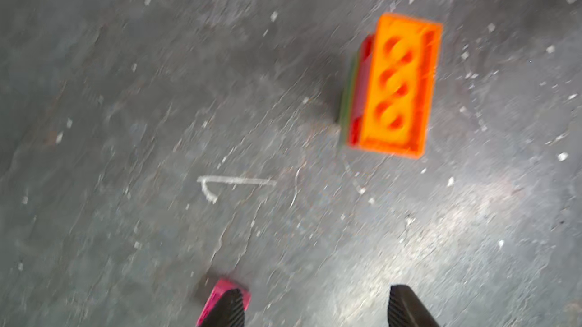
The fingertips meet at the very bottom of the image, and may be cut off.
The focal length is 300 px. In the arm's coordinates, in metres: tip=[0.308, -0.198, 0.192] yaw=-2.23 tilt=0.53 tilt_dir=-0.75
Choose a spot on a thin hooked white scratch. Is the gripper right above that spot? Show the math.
Thin hooked white scratch: pixel (204, 179)
Where the gripper would land: (305, 210)
Offset right in the image ≈ -0.091 m
Offset up in the image ≈ 0.027 m
Image right, in the arm's axes = (cos(yaw), sin(yaw)) = (cos(-2.23), sin(-2.23)) = (-0.612, -0.790)
Image up, in the arm's axes = (-sin(yaw), cos(yaw)) = (0.790, -0.612)
Move = offset right * image right + offset up * image up = -0.091 * (-0.612, -0.790) + 0.027 * (0.790, -0.612) = (0.077, 0.055) m
New position = tip + move = (0.308, -0.198) + (0.077, 0.055) = (0.385, -0.143) m
Distance to move = sqrt(0.077^2 + 0.055^2) = 0.095 m
Lined up (within 0.02 m)? 0.095 >= 0.02, so no
